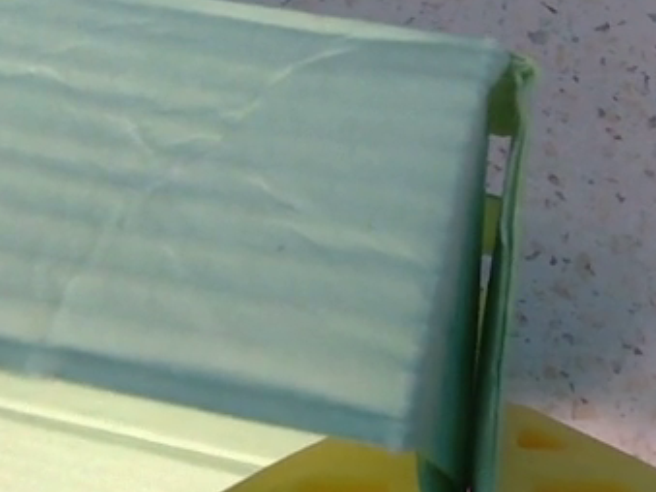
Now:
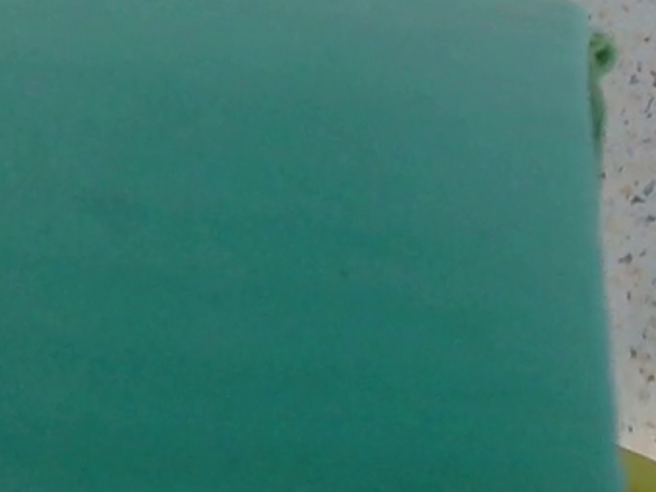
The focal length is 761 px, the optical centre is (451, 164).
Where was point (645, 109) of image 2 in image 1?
out of view
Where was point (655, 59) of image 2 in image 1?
out of view
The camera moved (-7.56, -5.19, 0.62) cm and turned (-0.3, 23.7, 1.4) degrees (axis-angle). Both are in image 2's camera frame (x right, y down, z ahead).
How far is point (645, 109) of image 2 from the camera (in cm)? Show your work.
In image 1: out of view, so can't triangulate
Depth: about 17.0 cm
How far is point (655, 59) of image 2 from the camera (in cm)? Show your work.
In image 1: out of view, so can't triangulate
Depth: about 17.3 cm
